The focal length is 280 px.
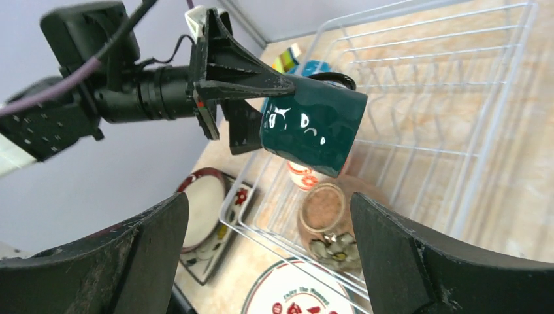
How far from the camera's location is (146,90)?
0.29 m

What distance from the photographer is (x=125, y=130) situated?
2.441 feet

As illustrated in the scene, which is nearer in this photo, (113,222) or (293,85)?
(293,85)

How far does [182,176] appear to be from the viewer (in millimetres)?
867

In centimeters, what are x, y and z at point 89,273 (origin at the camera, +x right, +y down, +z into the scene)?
(-4.5, 2.8, 6.7)

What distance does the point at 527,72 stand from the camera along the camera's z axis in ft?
1.20

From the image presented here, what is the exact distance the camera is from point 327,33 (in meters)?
0.72

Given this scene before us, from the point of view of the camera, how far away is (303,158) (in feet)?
0.87

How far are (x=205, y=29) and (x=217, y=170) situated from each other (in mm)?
427

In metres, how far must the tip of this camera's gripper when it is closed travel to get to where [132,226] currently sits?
0.07

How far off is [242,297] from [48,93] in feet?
1.31

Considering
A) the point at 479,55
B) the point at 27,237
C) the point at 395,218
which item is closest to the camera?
the point at 395,218

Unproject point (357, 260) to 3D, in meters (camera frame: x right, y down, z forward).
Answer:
(0.094, 0.120, 0.333)

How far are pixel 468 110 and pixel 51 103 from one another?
498 mm

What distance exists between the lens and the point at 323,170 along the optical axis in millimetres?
269

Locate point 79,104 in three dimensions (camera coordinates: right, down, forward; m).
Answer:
(-0.191, -0.052, 0.270)

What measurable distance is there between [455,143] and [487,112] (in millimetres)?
57

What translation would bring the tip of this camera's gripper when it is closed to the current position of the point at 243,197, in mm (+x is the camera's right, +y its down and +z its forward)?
(-66, 60, 435)

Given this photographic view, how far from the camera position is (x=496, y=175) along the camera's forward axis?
1.088 ft

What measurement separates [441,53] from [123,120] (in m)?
0.48

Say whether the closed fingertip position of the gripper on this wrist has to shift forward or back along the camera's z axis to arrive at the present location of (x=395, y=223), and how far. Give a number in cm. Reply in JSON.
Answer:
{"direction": "back", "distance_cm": 4.9}

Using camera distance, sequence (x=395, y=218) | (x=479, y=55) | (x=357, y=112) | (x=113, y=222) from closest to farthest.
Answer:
(x=395, y=218) → (x=357, y=112) → (x=479, y=55) → (x=113, y=222)

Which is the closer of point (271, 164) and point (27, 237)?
point (271, 164)

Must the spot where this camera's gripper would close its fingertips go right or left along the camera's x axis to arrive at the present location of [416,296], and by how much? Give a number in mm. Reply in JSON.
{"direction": "right", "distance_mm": 44}

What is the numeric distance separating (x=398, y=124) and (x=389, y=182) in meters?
0.10

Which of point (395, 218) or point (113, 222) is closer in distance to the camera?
point (395, 218)

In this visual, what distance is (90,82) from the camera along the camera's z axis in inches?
11.06
